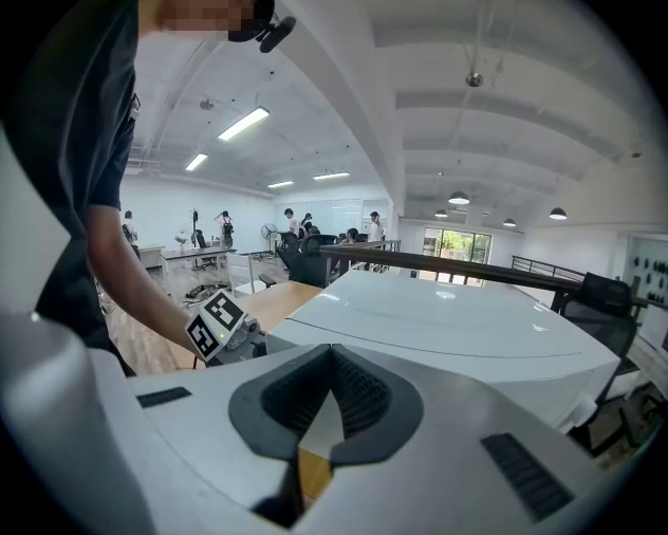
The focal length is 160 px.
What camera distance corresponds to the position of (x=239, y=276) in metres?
1.566

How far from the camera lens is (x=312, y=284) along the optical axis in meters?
1.311

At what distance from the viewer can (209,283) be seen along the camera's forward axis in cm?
293.8

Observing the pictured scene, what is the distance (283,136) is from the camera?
3515 millimetres

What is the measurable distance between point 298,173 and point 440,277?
8396 mm

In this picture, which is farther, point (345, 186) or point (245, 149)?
point (345, 186)

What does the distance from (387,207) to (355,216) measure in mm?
1177

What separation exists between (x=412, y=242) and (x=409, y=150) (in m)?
3.315

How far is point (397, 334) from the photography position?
0.141 m

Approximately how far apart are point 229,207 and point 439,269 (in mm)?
6885

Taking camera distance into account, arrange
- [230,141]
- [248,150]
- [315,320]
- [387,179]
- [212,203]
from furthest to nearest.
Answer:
[212,203] > [248,150] > [230,141] > [387,179] > [315,320]

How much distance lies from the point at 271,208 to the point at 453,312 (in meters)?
7.641

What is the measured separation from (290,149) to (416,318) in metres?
5.711

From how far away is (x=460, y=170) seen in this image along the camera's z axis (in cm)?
388.6

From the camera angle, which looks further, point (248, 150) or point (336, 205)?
point (336, 205)

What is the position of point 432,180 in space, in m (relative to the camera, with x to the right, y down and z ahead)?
(3.621, -3.199, 4.874)

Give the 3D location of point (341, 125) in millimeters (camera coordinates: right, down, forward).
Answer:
(182, -3411, 3077)

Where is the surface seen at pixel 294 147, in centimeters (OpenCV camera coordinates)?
(-121.3, -364.7, 411.7)

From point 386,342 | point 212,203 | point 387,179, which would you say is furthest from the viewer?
point 212,203

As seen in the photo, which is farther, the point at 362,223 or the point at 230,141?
the point at 362,223

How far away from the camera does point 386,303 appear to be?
0.690 ft

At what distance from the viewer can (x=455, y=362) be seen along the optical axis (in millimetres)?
99

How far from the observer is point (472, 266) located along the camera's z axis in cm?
67.0
